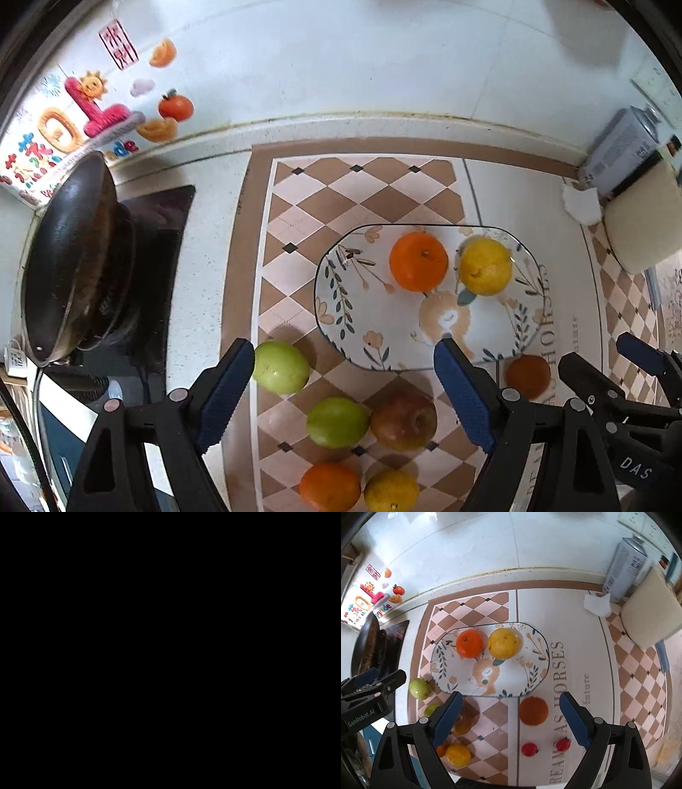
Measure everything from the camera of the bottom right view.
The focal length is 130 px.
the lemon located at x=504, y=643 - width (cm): 5.8
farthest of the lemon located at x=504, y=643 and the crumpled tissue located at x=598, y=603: crumpled tissue
